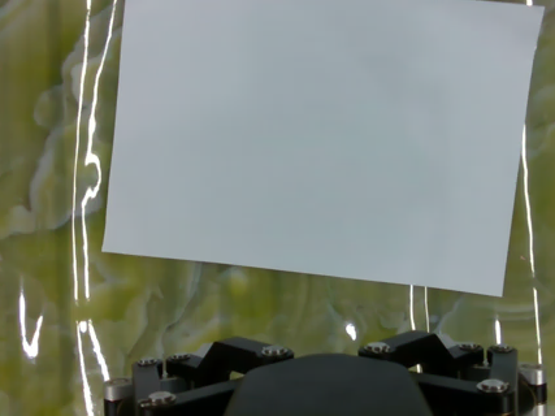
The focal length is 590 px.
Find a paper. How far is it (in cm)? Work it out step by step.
Pixel: (322, 102)
Edges: (117, 107), (519, 151)
Size in the image = √((519 - 117)² + (151 - 107)²) = 404 px
Real size ≈ 30.1 cm
Distance from the camera = focal length × real size / size in the image = 590 × 30.1 / 404 = 44.0 cm
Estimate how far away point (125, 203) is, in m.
0.440
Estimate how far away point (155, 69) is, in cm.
43.6
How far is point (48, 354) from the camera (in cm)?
44.1
